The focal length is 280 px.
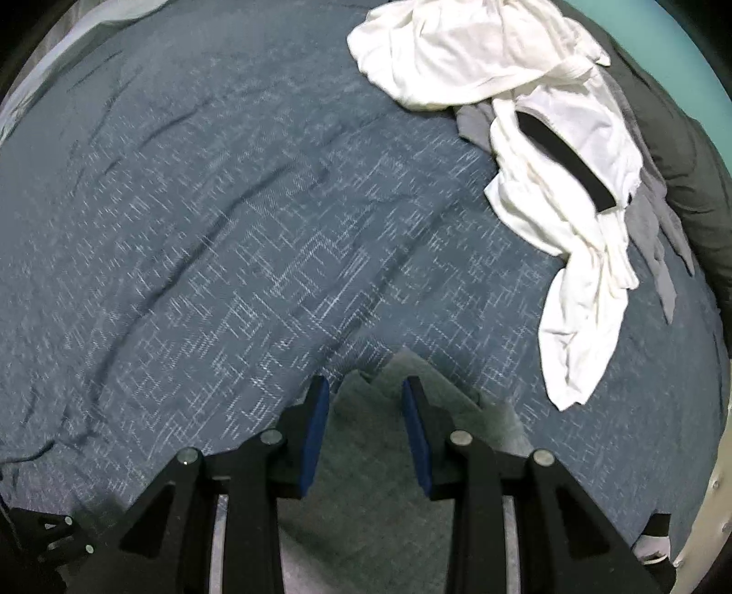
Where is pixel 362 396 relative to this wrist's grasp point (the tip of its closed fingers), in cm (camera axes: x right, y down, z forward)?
(-0.3, 0.9, 1.9)

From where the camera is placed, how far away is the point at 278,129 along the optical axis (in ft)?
0.61

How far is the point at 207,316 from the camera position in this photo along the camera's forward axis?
0.15 meters

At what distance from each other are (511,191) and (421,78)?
0.15 m

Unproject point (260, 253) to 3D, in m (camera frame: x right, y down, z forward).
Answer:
(-0.065, -0.037, 0.164)

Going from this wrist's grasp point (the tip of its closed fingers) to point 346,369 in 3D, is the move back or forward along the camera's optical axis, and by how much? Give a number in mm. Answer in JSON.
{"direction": "forward", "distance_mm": 29}

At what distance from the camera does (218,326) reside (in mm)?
152

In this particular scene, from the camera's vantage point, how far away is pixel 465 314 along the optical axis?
0.17 metres

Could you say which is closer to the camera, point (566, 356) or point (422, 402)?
point (422, 402)

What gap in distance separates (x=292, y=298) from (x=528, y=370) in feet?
0.54

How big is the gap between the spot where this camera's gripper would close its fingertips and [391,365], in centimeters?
3.1

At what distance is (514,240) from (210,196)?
0.23 metres

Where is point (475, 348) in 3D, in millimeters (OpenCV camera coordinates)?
(71, 23, 170)

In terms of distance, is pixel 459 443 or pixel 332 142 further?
pixel 332 142

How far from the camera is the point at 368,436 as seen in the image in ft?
0.47

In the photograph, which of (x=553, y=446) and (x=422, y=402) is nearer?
(x=422, y=402)

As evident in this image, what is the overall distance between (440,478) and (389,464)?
86 millimetres

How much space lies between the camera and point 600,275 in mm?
184

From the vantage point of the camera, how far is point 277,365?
0.15 meters

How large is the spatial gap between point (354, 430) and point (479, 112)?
289 millimetres

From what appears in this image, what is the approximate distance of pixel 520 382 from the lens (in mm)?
170

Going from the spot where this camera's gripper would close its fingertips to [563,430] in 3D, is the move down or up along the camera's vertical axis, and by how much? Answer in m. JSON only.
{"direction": "down", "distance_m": 0.055}

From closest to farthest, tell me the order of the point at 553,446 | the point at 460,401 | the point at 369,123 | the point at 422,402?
the point at 422,402
the point at 460,401
the point at 553,446
the point at 369,123

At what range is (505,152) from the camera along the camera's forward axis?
0.632 feet

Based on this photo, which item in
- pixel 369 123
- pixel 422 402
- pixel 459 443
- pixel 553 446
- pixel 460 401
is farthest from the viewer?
pixel 369 123

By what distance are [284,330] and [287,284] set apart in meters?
0.03

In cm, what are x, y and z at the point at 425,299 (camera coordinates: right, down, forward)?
(3.7, -0.9, 17.2)
